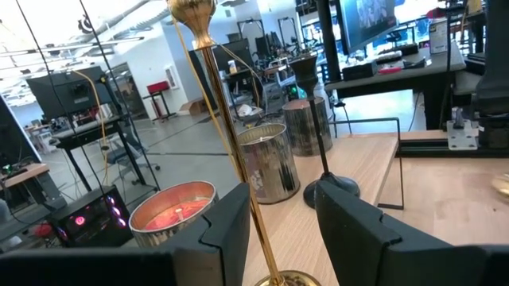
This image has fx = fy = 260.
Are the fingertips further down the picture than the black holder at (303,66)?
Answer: Yes
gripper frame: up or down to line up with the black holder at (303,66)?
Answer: Up
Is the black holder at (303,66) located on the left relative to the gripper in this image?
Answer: No
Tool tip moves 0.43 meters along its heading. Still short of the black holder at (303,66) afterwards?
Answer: No
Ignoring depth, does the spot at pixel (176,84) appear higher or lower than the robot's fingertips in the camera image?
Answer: Higher
